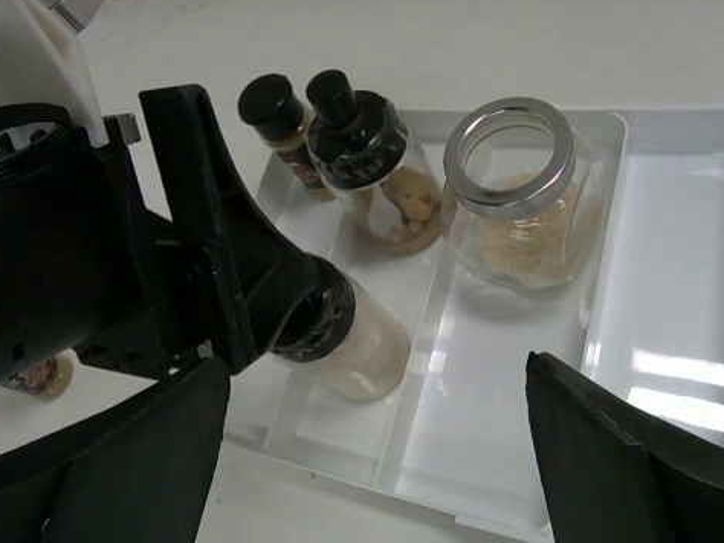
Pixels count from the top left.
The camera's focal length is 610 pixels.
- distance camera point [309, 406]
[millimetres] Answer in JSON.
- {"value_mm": 416}
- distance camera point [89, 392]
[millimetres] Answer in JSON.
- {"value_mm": 502}
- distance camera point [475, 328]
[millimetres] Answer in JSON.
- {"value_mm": 392}
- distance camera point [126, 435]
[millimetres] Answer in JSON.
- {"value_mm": 97}
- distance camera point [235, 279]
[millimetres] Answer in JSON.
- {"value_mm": 216}
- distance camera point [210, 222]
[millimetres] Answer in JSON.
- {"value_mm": 208}
